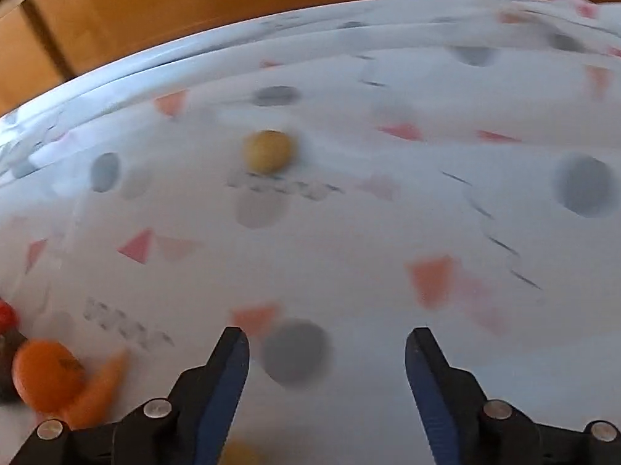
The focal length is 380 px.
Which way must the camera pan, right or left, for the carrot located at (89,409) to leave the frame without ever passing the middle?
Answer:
right
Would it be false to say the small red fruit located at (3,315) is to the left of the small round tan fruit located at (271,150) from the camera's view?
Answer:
no
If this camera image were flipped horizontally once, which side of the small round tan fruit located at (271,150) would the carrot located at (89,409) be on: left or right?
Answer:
right
